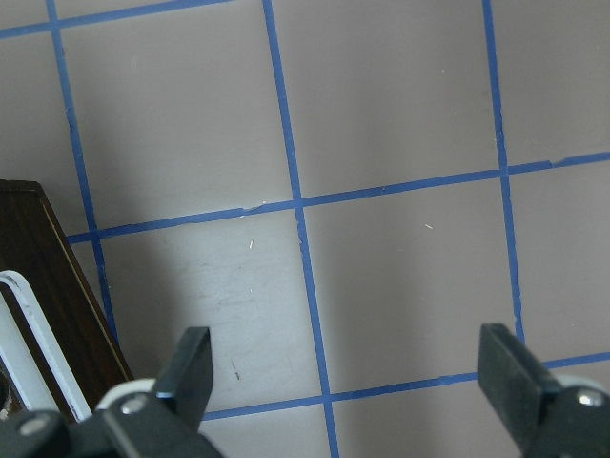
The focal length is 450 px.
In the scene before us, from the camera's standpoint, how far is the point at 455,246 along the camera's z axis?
512 mm

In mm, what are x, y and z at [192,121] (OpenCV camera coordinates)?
(-134, -117, 496)

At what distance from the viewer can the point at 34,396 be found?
1.162 feet

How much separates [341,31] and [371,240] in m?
0.23

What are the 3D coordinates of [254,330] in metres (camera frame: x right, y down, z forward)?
(-0.069, 0.121, 0.521)

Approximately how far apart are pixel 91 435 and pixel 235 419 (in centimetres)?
47.5

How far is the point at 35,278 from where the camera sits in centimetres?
43.3

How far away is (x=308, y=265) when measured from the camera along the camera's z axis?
1.686 ft

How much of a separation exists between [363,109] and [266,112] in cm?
10.8

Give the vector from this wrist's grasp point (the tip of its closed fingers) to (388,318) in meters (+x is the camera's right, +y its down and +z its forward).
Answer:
(0.077, 0.067, 0.362)

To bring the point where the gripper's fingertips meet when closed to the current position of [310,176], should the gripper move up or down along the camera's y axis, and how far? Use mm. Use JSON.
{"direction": "up", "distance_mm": 95}

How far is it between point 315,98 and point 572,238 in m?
0.33

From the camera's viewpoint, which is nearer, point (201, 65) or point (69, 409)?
point (69, 409)

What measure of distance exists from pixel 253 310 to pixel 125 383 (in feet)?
0.53

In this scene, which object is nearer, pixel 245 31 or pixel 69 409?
pixel 69 409

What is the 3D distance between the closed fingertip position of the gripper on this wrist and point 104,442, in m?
0.09

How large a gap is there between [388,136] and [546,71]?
18.8 cm

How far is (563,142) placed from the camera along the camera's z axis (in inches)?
19.70

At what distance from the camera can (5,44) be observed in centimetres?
48.5

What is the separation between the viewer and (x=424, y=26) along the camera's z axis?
0.49 metres

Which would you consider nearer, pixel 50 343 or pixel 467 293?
pixel 50 343

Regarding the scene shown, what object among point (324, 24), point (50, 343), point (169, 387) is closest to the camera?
point (169, 387)

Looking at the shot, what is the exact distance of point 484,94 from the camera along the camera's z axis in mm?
494

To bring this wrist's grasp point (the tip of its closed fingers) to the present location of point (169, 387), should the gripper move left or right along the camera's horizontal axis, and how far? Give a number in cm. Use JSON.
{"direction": "left", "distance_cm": 4.7}

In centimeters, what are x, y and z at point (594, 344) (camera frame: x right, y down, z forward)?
(33.3, 13.9, 52.5)

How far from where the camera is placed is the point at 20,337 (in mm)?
355

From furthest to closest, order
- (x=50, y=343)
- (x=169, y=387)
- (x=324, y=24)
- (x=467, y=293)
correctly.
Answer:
1. (x=467, y=293)
2. (x=324, y=24)
3. (x=50, y=343)
4. (x=169, y=387)
